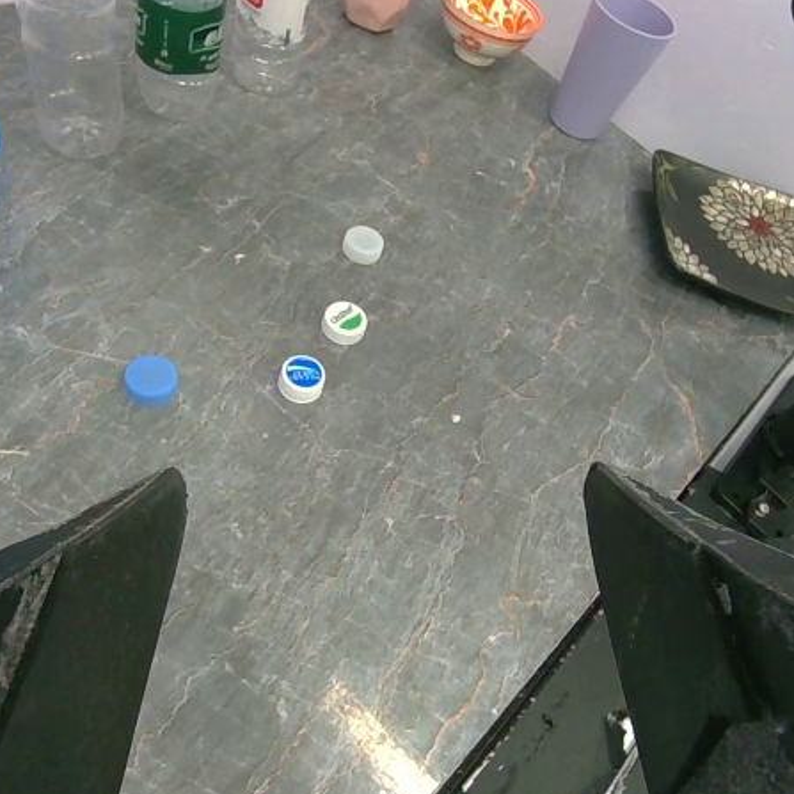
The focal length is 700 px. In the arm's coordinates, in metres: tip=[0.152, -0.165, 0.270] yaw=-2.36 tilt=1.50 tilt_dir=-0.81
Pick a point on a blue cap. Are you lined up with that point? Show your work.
Blue cap: pixel (151, 375)
Spot straight below the gripper: (258, 718)
Error right in the picture ≈ -0.089 m
Error up in the picture ≈ 0.194 m
Picture right, in the arm's axes = (cos(yaw), sin(yaw)) = (cos(-2.36), sin(-2.36)) = (-0.710, -0.704)
Picture up, in the arm's axes = (-sin(yaw), cos(yaw)) = (0.704, -0.710)
Move = error right · picture right + error up · picture up = -0.089 · (-0.710, -0.704) + 0.194 · (0.704, -0.710) = (0.200, -0.075) m
Target = tip + move = (0.152, -0.165) + (0.200, -0.075) = (0.352, -0.240) m
Length of the move = √(0.200² + (-0.075)²) = 0.214 m
Lined up (within 0.02 m)? 0.214 ≥ 0.02, so no
